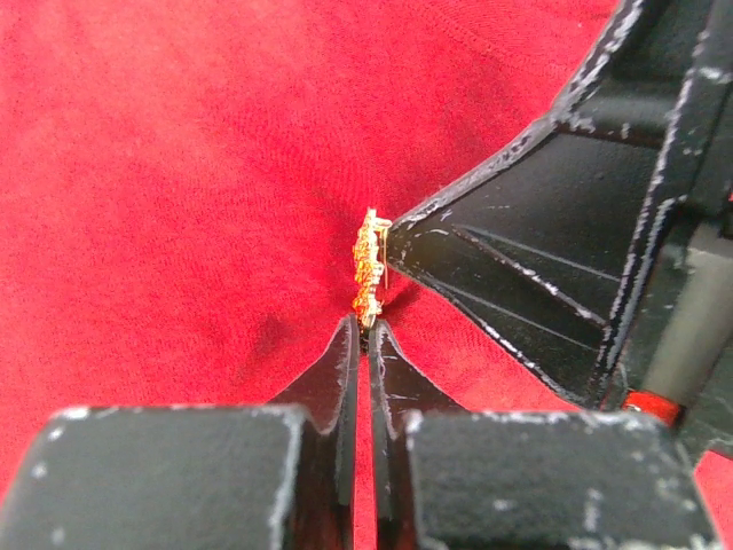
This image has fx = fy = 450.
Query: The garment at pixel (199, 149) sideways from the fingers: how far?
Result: 2.4 inches to the left
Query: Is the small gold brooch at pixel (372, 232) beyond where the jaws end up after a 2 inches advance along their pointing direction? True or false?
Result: False
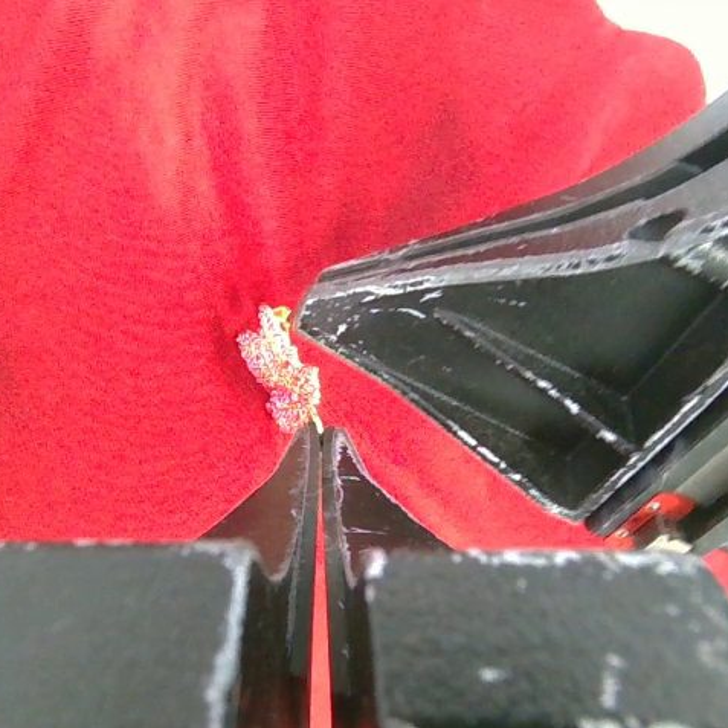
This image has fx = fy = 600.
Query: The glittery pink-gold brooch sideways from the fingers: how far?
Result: 0.5 inches to the left
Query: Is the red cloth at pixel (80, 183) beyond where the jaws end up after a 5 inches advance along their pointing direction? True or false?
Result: False
